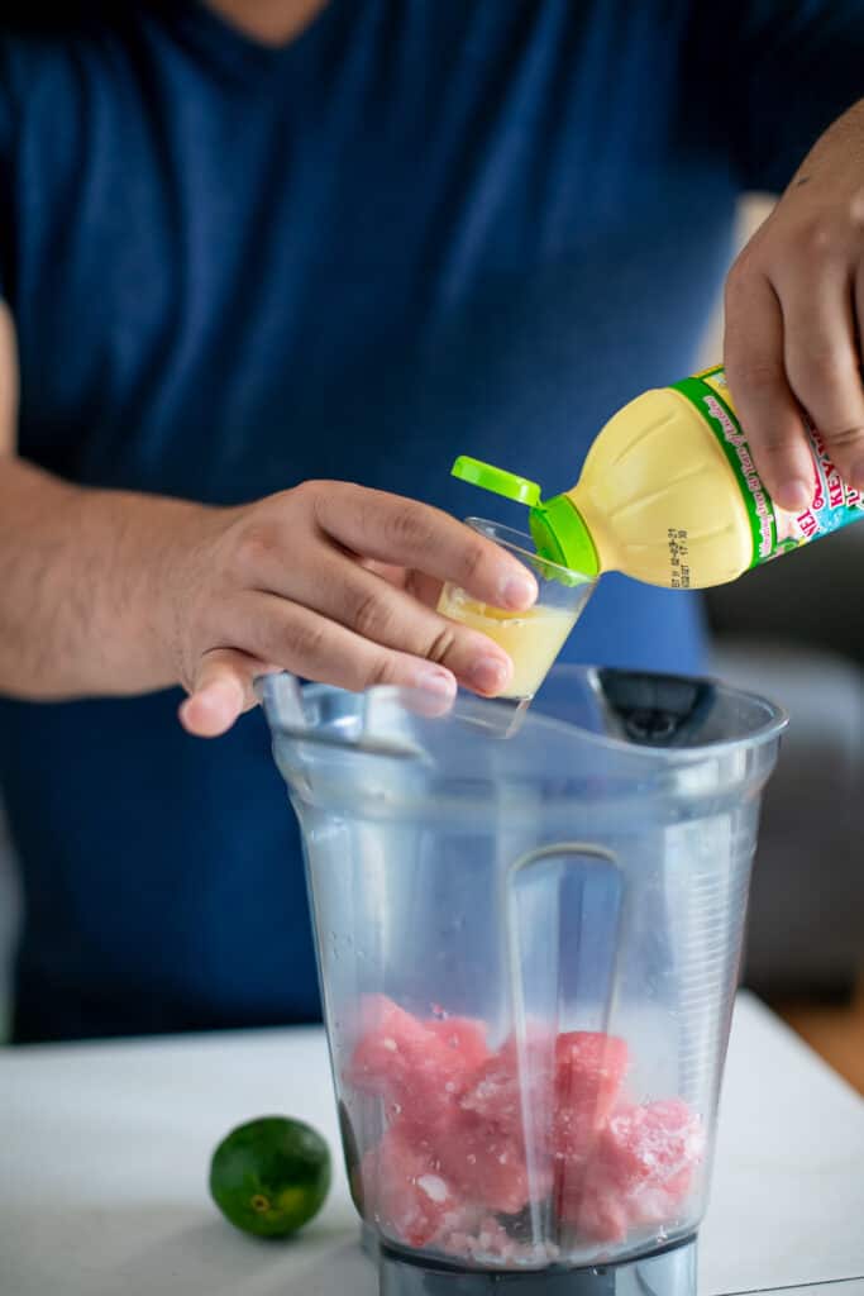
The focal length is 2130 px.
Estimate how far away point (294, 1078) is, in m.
0.866
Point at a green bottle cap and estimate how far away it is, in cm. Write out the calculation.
Location: (544, 517)
Edges: (461, 454), (598, 563)
Apparent span = sqrt((598 - 461)^2 + (563 - 454)^2) = 175 px
Real span ≈ 5.8 cm
Depth = focal length * real span / apparent span = 2130 * 5.8 / 175 = 70.6 cm
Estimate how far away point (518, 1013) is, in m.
0.672
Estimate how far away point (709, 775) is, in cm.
65.6
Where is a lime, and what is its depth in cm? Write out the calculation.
Location: (271, 1176)
Edges: (224, 1215), (319, 1134)
Apparent span = sqrt((319 - 224)^2 + (1215 - 1134)^2) = 125 px
Real span ≈ 4.2 cm
Depth = focal length * real span / apparent span = 2130 * 4.2 / 125 = 71.6 cm
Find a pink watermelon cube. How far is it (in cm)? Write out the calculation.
Location: (633, 1172)
Edges: (574, 1227), (695, 1114)
Apparent span = sqrt((695 - 574)^2 + (1227 - 1114)^2) = 166 px
Real span ≈ 5.2 cm
Depth = focal length * real span / apparent span = 2130 * 5.2 / 166 = 66.7 cm
